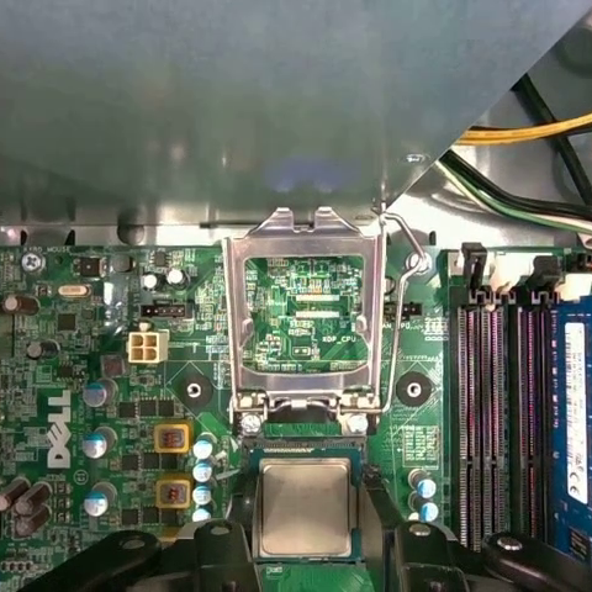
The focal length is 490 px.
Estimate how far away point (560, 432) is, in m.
0.157
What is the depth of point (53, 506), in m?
0.165
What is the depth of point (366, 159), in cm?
10.3
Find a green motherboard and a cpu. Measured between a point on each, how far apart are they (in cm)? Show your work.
Green motherboard: at (85, 322), depth ≈ 16.8 cm
Cpu: at (306, 507), depth ≈ 15.7 cm
Difference in the image plane ≈ 9.6 cm
Depth difference = 16.8 - 15.7 = 1.1 cm
Total distance = √(difference in the image plane² + depth difference²) = √(9.6² + 1.1²) = 9.7 cm
